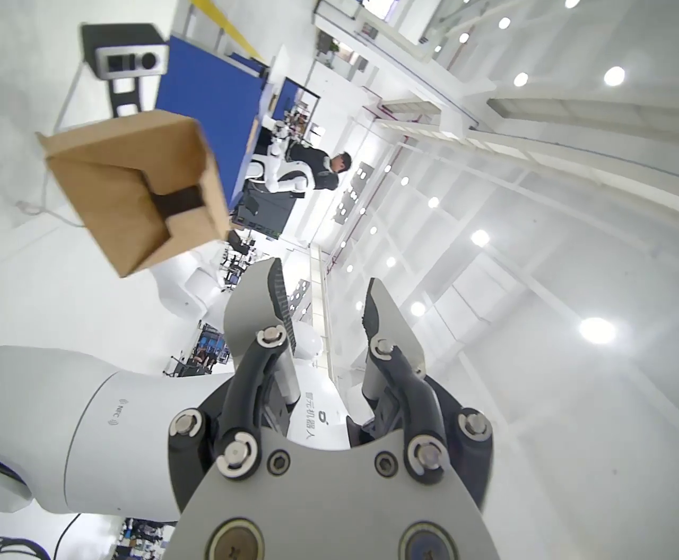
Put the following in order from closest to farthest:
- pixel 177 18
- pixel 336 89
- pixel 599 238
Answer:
pixel 177 18 → pixel 599 238 → pixel 336 89

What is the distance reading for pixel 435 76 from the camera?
5239 millimetres

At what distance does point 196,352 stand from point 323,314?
385.6cm

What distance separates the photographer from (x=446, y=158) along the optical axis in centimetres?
627.6

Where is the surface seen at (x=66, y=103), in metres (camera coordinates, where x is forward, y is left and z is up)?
(0.315, 0.370, 0.257)

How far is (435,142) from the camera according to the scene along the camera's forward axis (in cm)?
683.6

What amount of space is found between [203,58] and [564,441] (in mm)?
4307

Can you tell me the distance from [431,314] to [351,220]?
15.637 feet

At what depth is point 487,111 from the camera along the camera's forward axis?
16.949 feet

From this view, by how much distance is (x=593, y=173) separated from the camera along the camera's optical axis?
316.7 centimetres

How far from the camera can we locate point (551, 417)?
276.3 centimetres

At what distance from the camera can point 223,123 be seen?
3.311ft

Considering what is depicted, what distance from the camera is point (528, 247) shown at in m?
3.87

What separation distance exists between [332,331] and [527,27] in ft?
27.60

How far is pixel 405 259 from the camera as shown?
20.749ft

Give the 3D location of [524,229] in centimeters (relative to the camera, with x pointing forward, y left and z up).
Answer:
(403.5, -317.5, 95.1)

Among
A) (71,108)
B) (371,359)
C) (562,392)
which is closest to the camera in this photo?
(371,359)

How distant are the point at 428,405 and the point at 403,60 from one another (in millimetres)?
7212

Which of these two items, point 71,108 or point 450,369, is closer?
point 71,108

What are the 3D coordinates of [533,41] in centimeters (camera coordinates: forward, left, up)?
(410.7, -371.8, 449.9)

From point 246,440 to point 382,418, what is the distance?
1.73 inches

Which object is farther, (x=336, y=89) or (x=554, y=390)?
(x=336, y=89)

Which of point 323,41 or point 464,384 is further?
point 323,41
